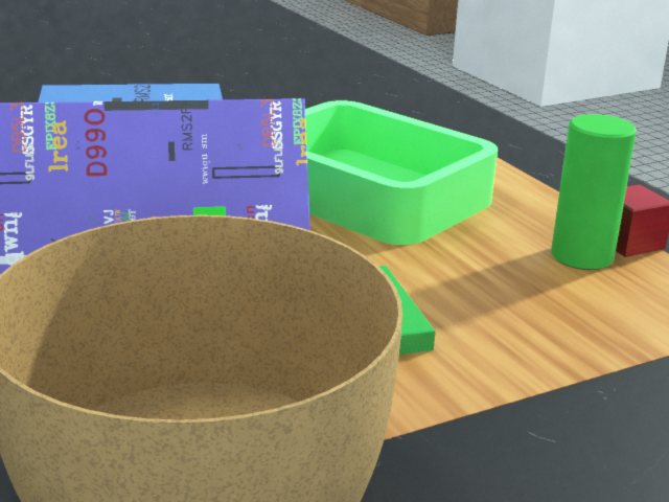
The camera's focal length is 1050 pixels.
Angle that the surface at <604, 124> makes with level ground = 0 deg
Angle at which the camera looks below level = 26 deg
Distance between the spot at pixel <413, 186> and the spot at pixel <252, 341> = 15.3 cm
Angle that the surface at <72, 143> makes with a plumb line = 27 deg
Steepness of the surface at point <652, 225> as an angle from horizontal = 90 deg
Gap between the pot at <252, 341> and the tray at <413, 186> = 14.3 cm
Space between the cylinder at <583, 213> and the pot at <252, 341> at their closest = 17.2 cm
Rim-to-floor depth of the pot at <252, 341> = 6.6 cm
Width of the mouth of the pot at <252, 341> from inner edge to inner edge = 12.8 cm
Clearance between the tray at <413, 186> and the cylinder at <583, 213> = 5.3 cm
